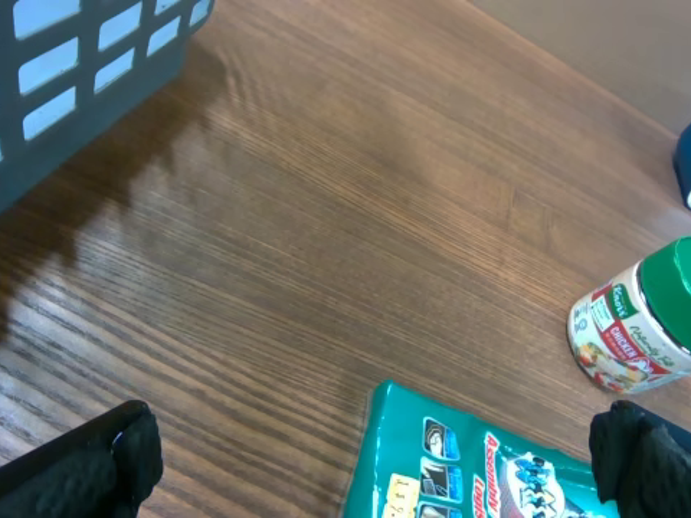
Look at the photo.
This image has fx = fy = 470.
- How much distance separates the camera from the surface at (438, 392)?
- 23.3 centimeters from the camera.
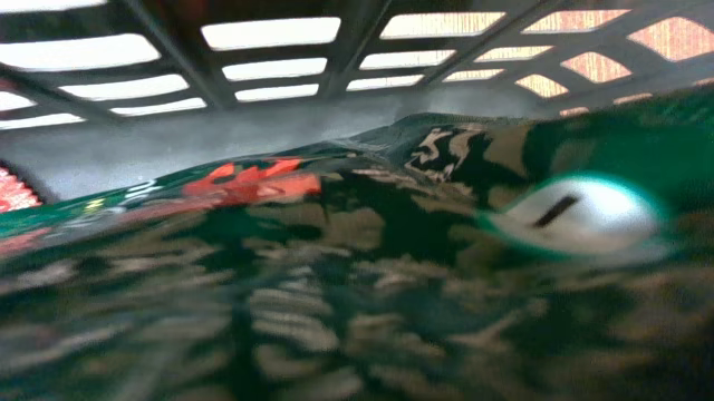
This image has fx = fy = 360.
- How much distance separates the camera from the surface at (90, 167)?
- 12.8 centimeters from the camera.
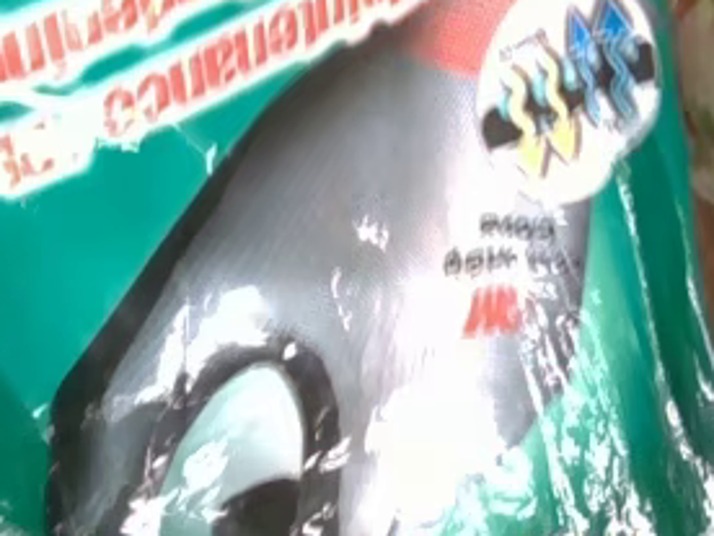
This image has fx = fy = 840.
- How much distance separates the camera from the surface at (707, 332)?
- 15.1 centimeters from the camera.
